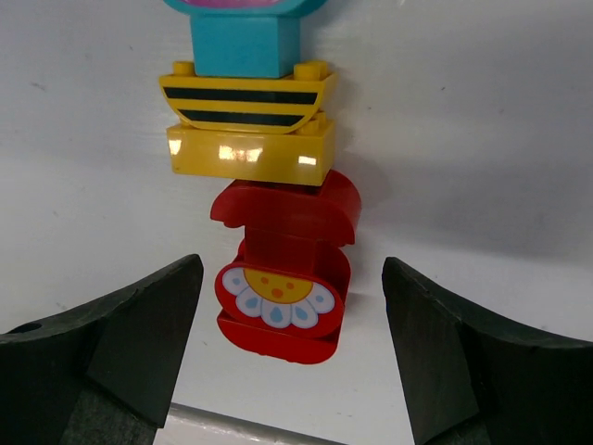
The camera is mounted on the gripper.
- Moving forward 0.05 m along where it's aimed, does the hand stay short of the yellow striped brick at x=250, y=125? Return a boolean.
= false
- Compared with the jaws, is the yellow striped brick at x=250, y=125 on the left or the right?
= left
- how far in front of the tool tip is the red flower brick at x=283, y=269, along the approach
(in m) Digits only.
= 0.006
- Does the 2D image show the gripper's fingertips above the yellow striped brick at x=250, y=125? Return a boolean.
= false
